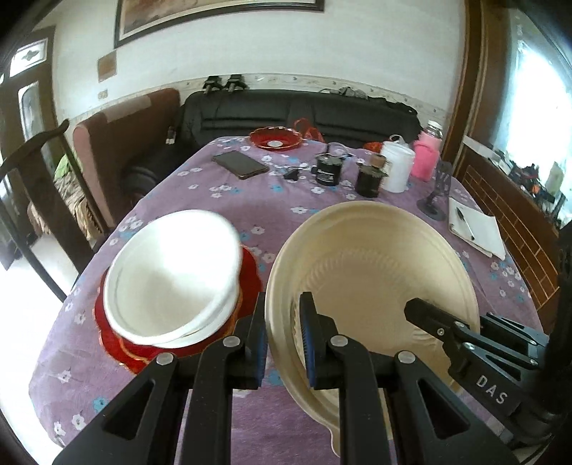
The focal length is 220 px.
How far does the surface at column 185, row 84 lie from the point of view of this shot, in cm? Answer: 134 cm
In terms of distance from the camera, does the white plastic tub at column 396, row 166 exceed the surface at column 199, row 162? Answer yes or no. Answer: no
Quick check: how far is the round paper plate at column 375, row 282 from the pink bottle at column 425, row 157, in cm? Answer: 56 cm
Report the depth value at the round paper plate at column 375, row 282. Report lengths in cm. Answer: 15 cm
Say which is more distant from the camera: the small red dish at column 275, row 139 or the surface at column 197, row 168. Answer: the small red dish at column 275, row 139
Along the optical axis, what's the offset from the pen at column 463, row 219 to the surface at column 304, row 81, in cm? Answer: 92 cm
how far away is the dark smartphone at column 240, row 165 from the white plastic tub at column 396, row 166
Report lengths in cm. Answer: 37 cm
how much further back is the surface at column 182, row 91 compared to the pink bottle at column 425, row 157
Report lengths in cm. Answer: 89 cm
